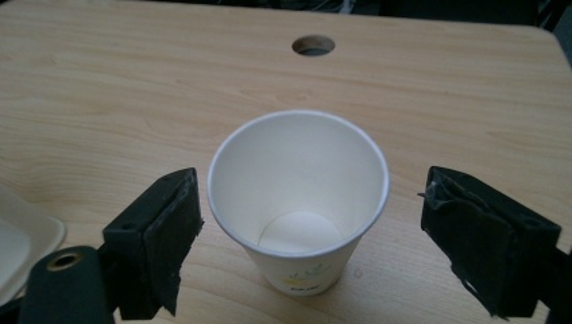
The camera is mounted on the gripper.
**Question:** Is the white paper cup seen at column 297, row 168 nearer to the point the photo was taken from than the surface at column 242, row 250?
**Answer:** yes

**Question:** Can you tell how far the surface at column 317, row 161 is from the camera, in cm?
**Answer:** 15.2 cm

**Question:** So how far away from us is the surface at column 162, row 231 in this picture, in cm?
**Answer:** 6.9 cm

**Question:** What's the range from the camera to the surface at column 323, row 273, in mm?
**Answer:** 120 mm

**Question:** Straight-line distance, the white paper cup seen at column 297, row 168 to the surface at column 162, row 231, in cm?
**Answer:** 9.7 cm

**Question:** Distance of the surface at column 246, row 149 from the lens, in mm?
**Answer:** 137 mm

